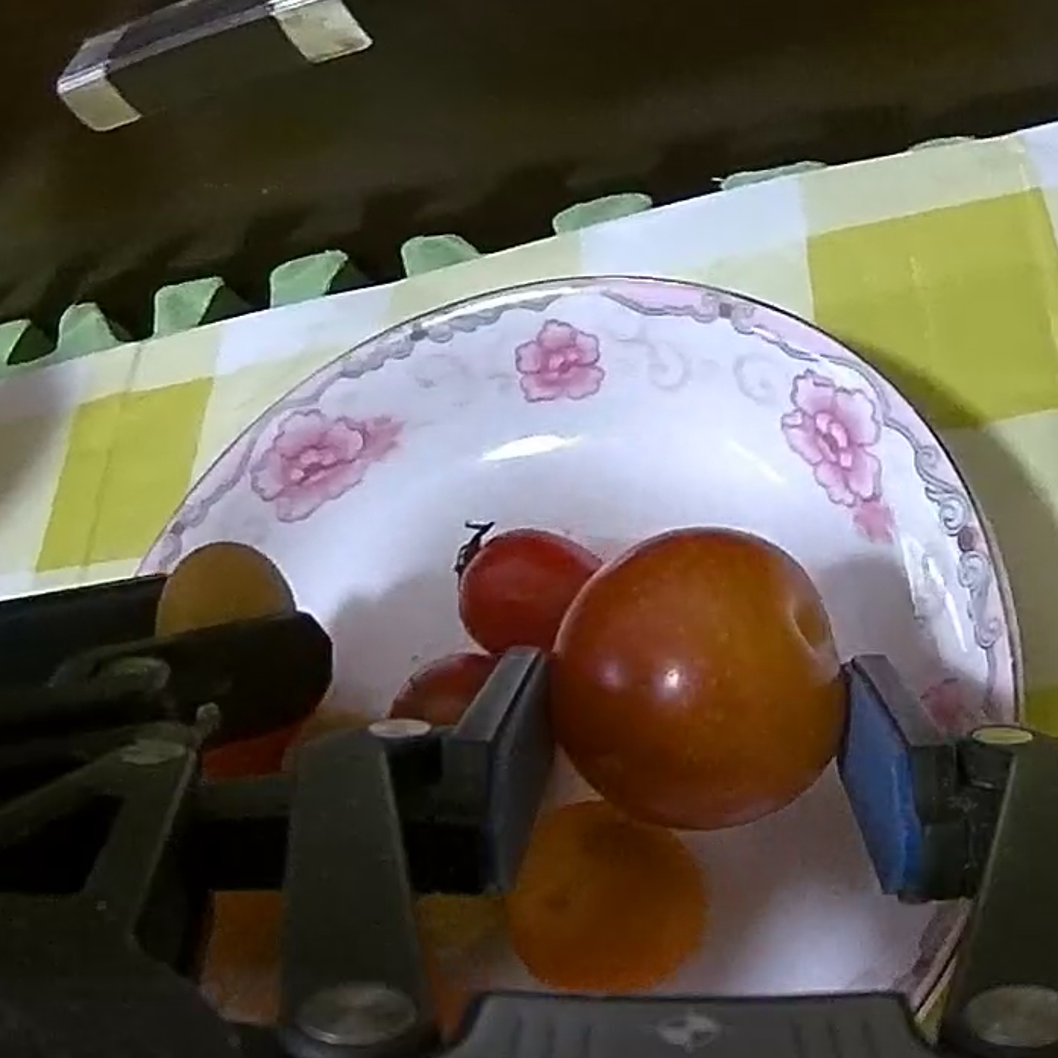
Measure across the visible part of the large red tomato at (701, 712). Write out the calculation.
Physical size ≈ 3.7 cm
Edges: (651, 541), (735, 825)
Apparent size = √((735 − 651)² + (825 − 541)²) = 296 px
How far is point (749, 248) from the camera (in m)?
0.266
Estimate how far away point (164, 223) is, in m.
0.316
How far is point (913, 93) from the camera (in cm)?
26.3
